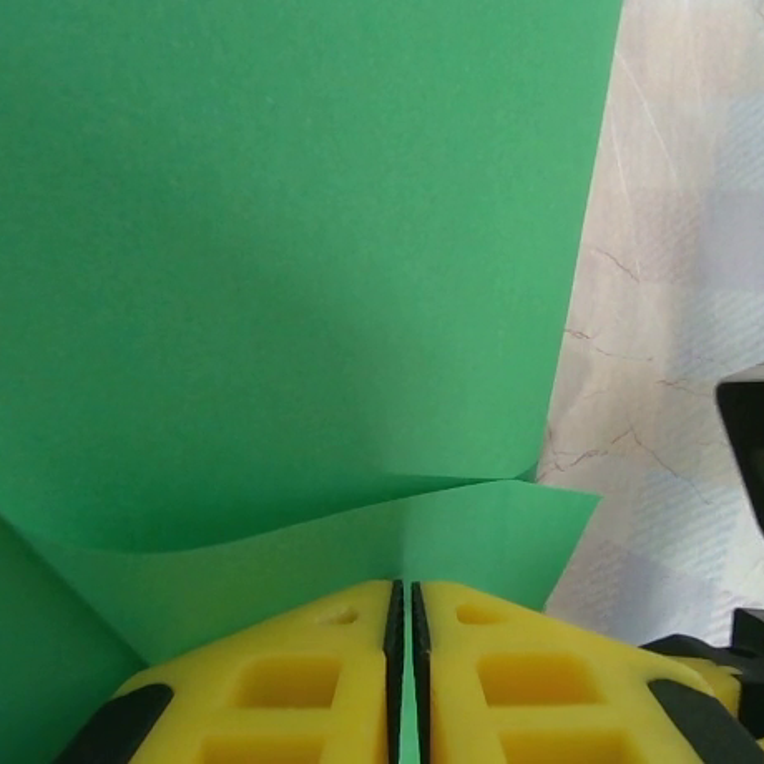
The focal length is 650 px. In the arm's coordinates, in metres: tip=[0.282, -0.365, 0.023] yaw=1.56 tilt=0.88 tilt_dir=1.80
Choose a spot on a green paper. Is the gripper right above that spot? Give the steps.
Green paper: at (268, 206)
Spot straight below the gripper: (379, 600)
Gap right in the picture: about -0.017 m
Gap up in the picture: about 0.057 m
Picture right, in the arm's axes = (cos(yaw), sin(yaw)) = (cos(1.56), sin(1.56)) = (0.011, 1.000)
Picture up, in the arm's axes = (-sin(yaw), cos(yaw)) = (-1.000, 0.011)
Move = gap right * picture right + gap up * picture up = -0.017 * (0.011, 1.000) + 0.057 * (-1.000, 0.011) = (-0.057, -0.016) m
Target = tip + move = (0.282, -0.365) + (-0.057, -0.016) = (0.225, -0.381) m
Length of the move = sqrt((-0.057)^2 + (-0.016)^2) = 0.059 m
Lined up (within 0.02 m)? 0.059 >= 0.02, so no
